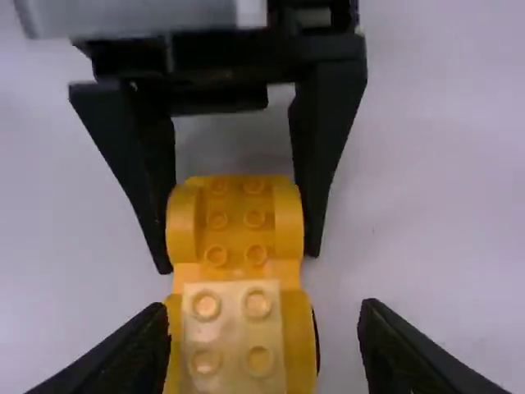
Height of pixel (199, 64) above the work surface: 3in
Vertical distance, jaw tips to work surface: 2in
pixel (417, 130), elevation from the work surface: 0in
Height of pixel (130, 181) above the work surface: 2in
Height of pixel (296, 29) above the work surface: 3in
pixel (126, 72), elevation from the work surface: 3in
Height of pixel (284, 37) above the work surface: 3in
